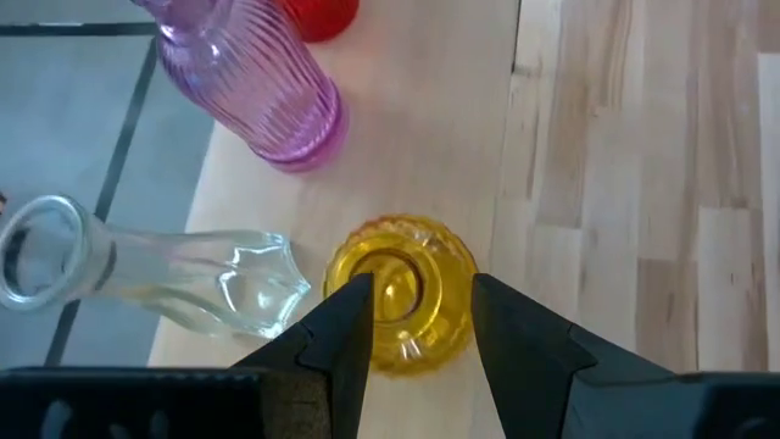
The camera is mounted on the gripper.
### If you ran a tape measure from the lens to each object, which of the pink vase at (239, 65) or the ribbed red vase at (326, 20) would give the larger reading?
the ribbed red vase

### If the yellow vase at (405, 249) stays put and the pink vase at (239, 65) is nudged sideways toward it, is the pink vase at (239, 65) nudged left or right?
right

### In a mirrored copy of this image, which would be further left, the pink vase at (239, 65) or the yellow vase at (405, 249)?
the yellow vase

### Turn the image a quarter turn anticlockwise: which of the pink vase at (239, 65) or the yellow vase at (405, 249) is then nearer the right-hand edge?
the yellow vase

